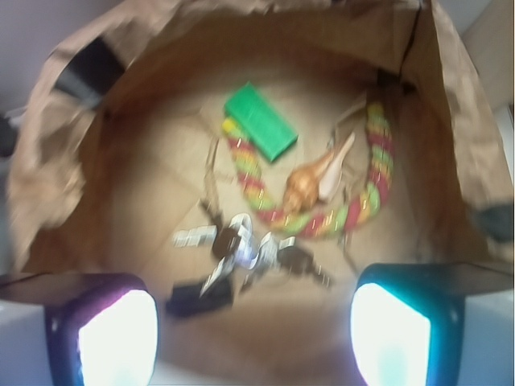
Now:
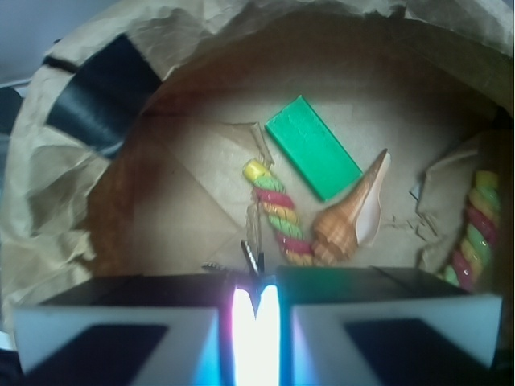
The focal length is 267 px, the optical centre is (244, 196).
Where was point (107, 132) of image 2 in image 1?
[93, 92]
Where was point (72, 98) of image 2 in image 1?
[71, 72]
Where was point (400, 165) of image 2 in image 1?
[316, 125]
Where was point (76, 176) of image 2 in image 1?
[72, 127]
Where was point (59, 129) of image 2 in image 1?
[62, 91]
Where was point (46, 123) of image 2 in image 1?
[53, 88]
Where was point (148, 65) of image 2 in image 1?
[117, 55]
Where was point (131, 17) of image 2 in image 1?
[105, 24]
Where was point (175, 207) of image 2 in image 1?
[146, 186]
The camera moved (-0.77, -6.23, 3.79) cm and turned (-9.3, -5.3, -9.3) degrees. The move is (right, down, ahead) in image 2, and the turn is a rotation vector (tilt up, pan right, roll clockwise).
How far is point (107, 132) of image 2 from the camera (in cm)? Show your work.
Match in image 1: (93, 92)
Lens distortion: too large to triangulate
Depth by eye ≈ 8.7 cm
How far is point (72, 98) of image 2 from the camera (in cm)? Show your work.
Match in image 1: (71, 72)
Lens distortion: too large to triangulate
Depth by eye ≈ 8.0 cm
